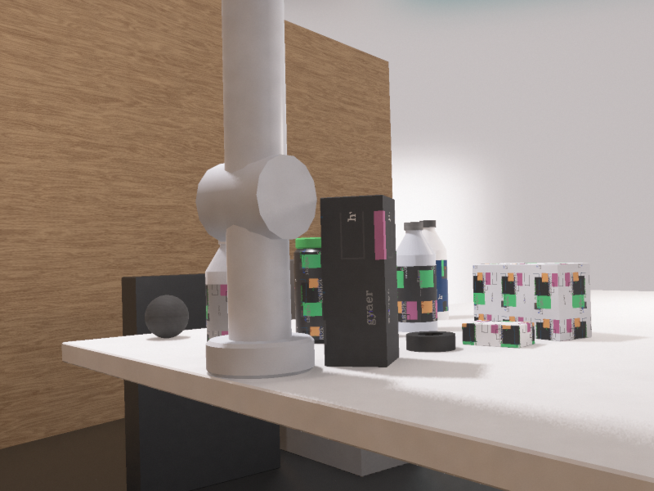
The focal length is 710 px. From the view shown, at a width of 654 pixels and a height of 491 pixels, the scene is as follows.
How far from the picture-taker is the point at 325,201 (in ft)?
2.562

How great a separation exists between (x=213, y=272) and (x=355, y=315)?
0.190 metres

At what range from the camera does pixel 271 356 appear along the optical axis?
0.713 metres

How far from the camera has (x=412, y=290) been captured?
3.565ft

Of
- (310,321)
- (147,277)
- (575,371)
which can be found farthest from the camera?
(147,277)

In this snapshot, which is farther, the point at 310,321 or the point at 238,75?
the point at 310,321

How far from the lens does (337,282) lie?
77.7 cm

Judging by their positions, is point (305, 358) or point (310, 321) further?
point (310, 321)

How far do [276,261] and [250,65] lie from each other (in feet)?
0.673

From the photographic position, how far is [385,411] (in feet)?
1.810

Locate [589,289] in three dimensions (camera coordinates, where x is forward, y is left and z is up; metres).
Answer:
(0.965, -0.355, -0.059)

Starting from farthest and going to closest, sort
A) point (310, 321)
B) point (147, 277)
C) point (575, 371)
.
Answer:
1. point (147, 277)
2. point (310, 321)
3. point (575, 371)

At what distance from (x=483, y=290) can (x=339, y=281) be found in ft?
1.150

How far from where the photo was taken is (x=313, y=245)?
98.2 centimetres

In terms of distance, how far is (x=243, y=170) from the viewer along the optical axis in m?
0.735

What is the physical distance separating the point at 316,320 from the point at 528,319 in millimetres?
291

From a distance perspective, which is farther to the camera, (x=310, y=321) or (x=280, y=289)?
(x=310, y=321)

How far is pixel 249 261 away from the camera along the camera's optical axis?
29.00 inches

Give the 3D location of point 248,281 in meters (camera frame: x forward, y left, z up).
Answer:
(0.736, 0.082, -0.038)

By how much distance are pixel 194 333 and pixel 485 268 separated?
0.477 metres

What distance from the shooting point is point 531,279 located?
97.1cm

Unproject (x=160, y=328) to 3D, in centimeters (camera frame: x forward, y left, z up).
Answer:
(107.4, 25.1, -12.5)

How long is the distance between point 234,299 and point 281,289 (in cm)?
5.1
